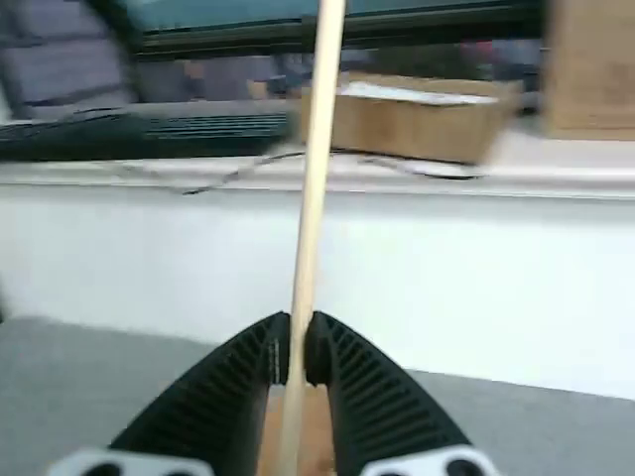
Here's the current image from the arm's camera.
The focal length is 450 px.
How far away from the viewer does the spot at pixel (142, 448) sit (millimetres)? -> Roughly 76 millimetres
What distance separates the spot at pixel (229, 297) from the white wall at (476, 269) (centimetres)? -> Roughly 30 centimetres
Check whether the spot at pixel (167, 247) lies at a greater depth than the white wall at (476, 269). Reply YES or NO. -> YES
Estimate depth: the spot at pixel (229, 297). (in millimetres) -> Roughly 571 millimetres
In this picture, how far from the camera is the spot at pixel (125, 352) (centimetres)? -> Roughly 61 centimetres
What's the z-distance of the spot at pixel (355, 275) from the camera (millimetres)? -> Roughly 502 millimetres
